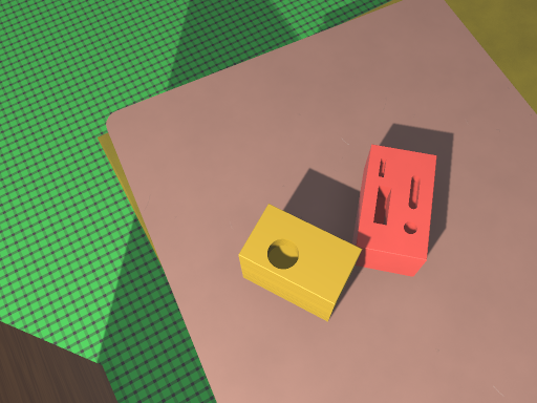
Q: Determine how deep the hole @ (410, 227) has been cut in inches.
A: 0.3 inches
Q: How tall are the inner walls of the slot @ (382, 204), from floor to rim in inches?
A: 1.0 inches
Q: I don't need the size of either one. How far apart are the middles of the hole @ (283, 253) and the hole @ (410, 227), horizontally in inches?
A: 4.8 inches
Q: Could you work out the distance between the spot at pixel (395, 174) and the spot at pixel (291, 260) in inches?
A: 5.3 inches
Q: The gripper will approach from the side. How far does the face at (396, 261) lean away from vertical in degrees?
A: 0 deg
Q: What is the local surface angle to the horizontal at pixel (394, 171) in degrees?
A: 0 deg
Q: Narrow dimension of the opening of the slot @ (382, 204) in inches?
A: 0.5 inches
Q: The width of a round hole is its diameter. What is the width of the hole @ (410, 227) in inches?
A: 0.5 inches
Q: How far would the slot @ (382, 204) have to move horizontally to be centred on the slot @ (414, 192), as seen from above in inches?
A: 1.3 inches
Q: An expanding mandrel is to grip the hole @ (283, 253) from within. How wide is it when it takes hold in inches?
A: 1.1 inches
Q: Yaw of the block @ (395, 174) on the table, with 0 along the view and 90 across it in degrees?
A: 14 deg
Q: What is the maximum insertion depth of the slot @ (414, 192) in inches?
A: 0.4 inches
